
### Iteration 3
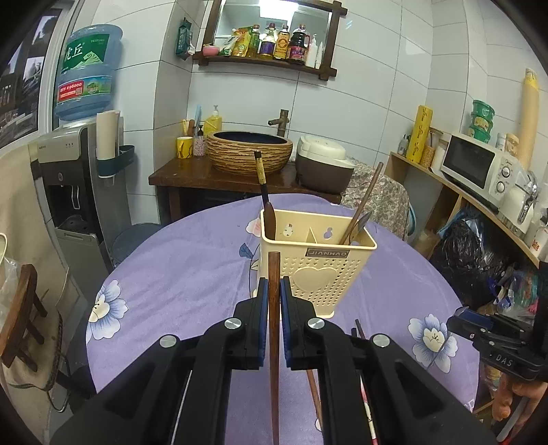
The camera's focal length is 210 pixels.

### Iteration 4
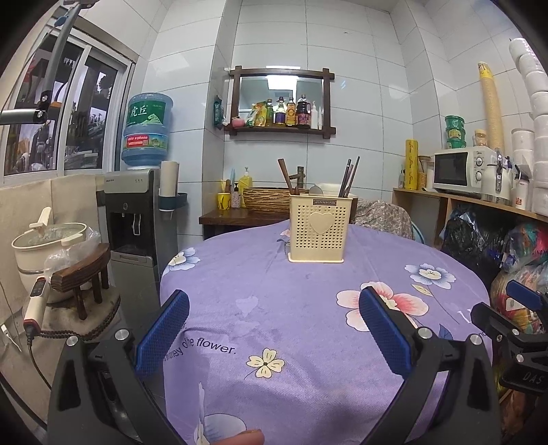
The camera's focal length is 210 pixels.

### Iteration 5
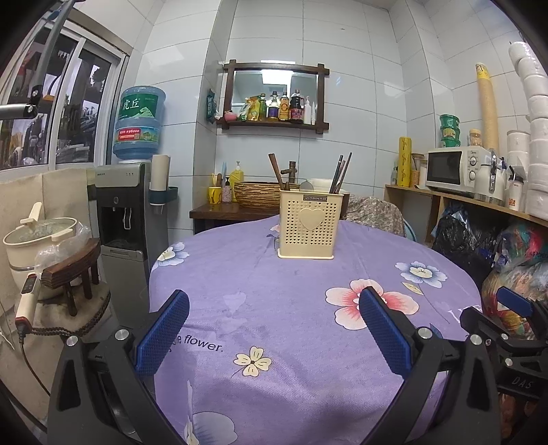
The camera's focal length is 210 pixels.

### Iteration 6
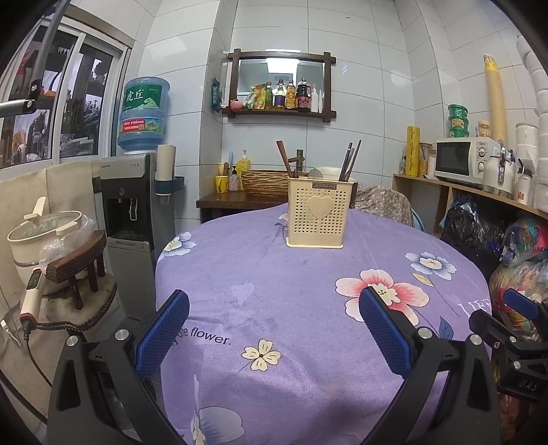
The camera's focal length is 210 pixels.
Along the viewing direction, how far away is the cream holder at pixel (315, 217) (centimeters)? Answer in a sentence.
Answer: The range from the camera to the cream holder at pixel (315, 217) is 45cm.
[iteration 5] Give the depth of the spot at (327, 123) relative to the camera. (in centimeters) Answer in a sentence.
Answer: The spot at (327, 123) appears at a camera distance of 131cm.
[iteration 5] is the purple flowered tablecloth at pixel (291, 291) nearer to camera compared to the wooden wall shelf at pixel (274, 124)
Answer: yes
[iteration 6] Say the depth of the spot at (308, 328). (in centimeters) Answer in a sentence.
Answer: Seen from the camera, the spot at (308, 328) lies at a depth of 23cm.
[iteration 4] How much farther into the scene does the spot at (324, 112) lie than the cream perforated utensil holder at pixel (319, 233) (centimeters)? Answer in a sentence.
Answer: The front-to-back separation from the cream perforated utensil holder at pixel (319, 233) back to the spot at (324, 112) is 83cm.
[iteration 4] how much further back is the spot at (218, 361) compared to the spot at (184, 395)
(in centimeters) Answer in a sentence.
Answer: Seen from the camera, the spot at (218, 361) lies further off than the spot at (184, 395) by about 4cm.
